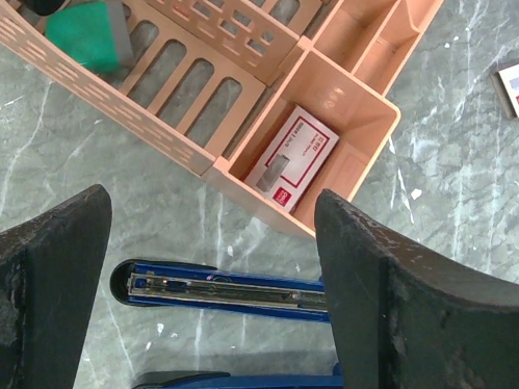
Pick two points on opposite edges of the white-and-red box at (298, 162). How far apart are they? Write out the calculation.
Real size: about 3.8 cm
Opposite edges: (270, 143), (316, 174)
Apparent size = sqrt((316 - 270)^2 + (174 - 143)^2) = 55 px
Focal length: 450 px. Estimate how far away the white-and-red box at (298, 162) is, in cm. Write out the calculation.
Distance = focal length * real size / apparent size = 450 * 3.8 / 55 = 31.1 cm
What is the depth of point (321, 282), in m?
0.299
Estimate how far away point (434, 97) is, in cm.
34.6
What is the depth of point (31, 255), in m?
0.089
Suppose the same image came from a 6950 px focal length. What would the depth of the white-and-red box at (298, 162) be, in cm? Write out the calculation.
Distance = focal length * real size / apparent size = 6950 * 3.8 / 55 = 480.2 cm
